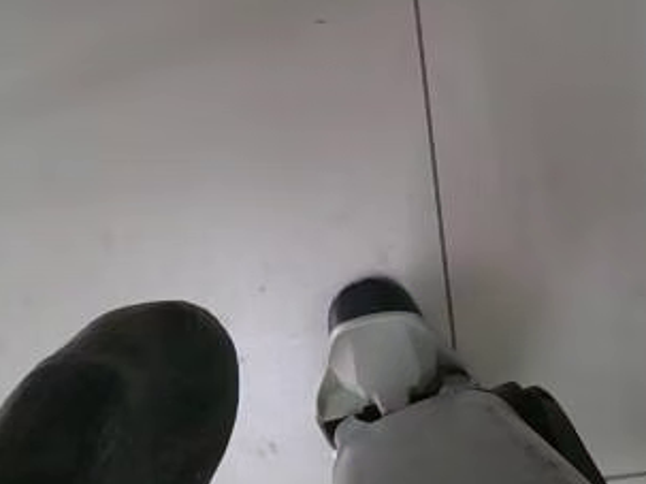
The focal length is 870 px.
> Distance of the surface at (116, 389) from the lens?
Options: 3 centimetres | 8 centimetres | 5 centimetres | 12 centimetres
8 centimetres
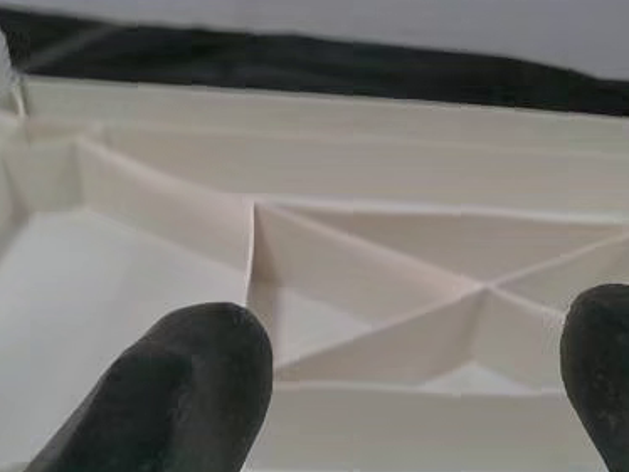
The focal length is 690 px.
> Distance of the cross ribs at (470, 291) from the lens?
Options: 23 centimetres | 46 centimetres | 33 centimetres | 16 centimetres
23 centimetres
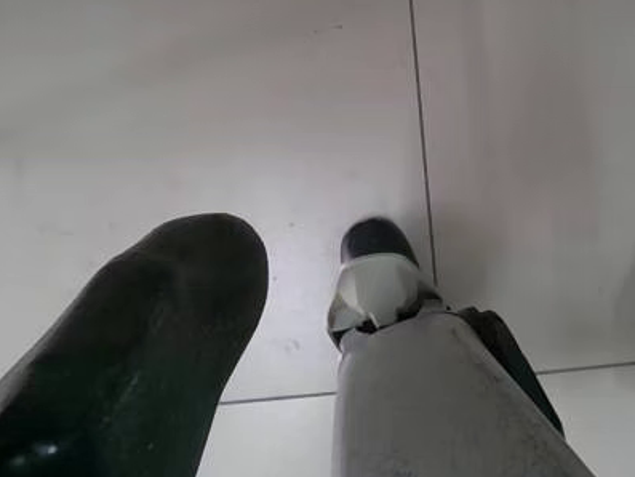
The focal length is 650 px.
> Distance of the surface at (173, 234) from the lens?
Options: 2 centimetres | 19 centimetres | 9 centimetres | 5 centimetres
9 centimetres
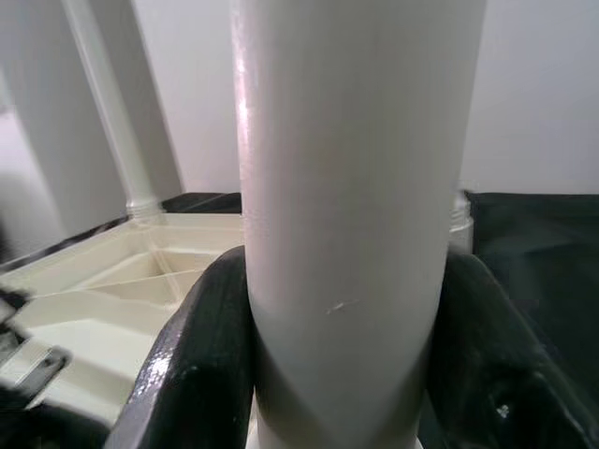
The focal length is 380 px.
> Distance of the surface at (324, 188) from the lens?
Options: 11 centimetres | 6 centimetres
6 centimetres
